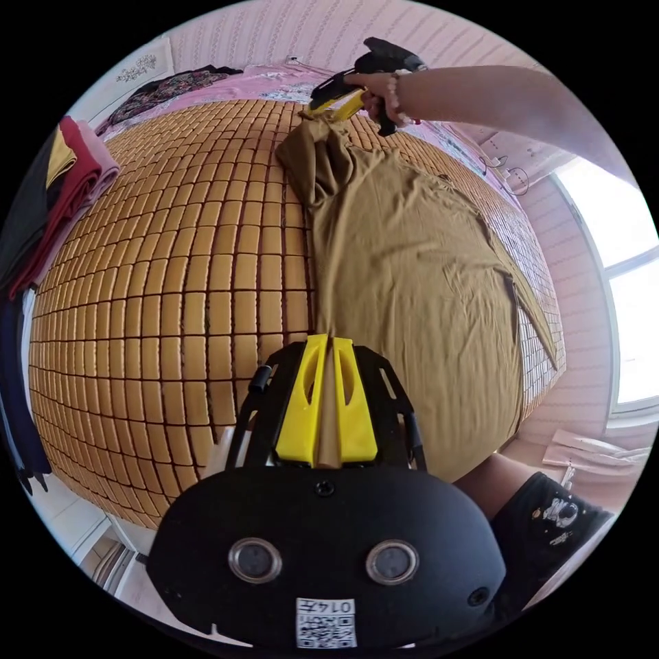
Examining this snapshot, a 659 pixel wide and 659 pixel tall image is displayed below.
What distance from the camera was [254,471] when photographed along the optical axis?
0.047 metres

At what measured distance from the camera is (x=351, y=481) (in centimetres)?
4.6

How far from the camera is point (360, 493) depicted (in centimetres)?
4.3

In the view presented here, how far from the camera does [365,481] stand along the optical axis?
0.152ft

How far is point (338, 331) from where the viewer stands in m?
0.205

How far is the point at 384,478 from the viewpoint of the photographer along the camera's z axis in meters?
0.047

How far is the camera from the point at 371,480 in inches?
1.83

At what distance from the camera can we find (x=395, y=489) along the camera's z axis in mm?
44

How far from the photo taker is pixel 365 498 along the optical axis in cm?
4.2
